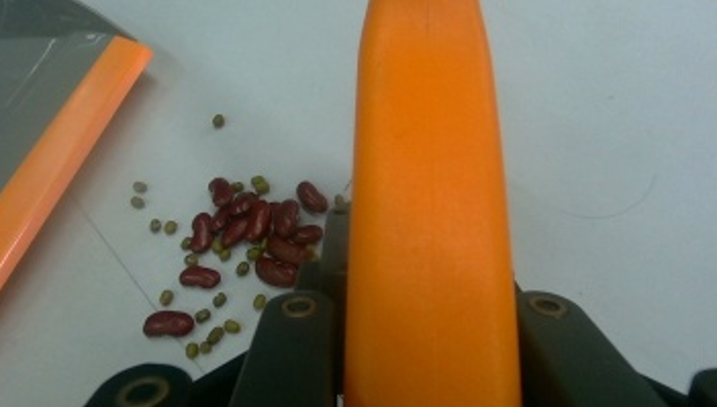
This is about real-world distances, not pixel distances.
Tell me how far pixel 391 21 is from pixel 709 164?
0.559ft

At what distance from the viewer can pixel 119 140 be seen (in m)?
0.19

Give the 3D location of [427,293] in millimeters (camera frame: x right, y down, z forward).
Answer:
(11, 14, 68)

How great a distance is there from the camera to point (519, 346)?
0.235 ft

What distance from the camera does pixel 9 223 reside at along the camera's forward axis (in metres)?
0.16

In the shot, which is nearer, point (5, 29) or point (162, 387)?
point (162, 387)

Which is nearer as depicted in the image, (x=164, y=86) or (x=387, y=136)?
(x=387, y=136)

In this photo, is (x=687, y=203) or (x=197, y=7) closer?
(x=687, y=203)

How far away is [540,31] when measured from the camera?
0.22 meters

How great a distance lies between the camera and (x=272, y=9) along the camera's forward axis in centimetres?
23.1

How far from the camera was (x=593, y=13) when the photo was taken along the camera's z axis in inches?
9.06

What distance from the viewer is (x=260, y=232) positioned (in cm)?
16.4

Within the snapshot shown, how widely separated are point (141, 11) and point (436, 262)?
0.23 meters

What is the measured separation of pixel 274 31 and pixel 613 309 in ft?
0.63

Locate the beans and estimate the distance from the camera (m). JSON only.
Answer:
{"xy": [231, 238], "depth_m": 0.165}

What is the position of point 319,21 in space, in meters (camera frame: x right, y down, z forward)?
(-0.020, -0.092, 0.226)

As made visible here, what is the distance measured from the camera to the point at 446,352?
6.4 centimetres

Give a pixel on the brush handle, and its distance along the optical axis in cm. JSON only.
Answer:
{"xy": [429, 221], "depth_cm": 7.2}

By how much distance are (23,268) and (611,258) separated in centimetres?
22.0

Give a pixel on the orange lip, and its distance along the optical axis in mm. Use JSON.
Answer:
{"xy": [25, 183], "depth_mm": 164}
